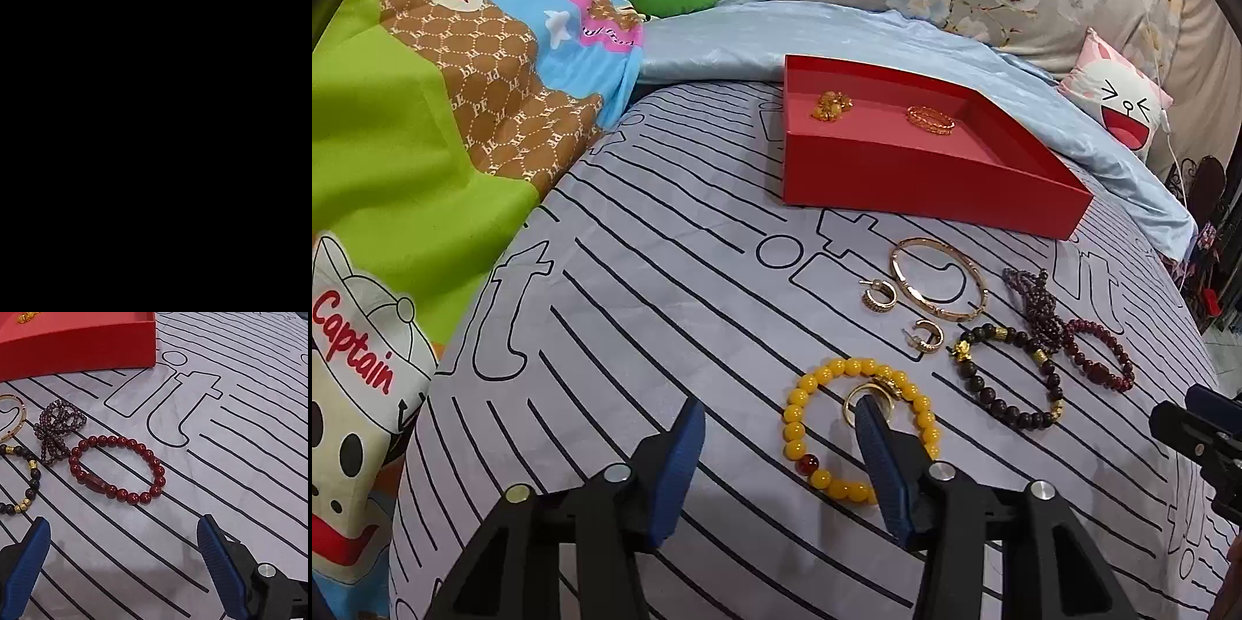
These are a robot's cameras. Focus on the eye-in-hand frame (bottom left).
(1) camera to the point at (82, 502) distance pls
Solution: I'd estimate 16.9 cm.
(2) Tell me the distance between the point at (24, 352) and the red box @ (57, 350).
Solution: Just about 3.4 cm.
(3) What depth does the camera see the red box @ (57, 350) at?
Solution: About 20.7 cm from the camera.
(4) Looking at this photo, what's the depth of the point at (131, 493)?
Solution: I'd estimate 16.6 cm.
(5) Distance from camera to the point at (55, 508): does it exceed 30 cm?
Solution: No
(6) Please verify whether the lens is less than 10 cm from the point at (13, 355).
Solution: No
